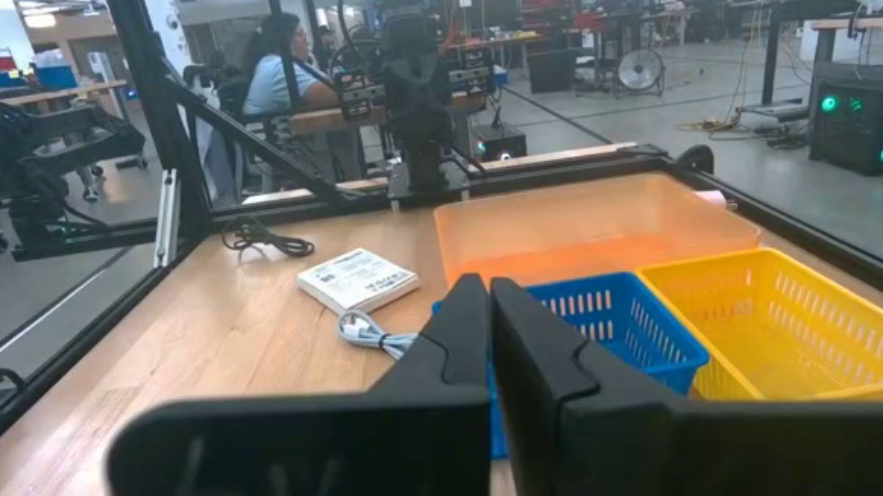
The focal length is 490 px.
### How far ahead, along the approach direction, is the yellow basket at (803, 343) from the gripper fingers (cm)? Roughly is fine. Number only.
19

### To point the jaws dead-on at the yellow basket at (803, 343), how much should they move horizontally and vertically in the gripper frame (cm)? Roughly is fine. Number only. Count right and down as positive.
[23, 14]

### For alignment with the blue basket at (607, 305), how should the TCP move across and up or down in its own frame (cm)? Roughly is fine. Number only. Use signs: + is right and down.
[11, 13]

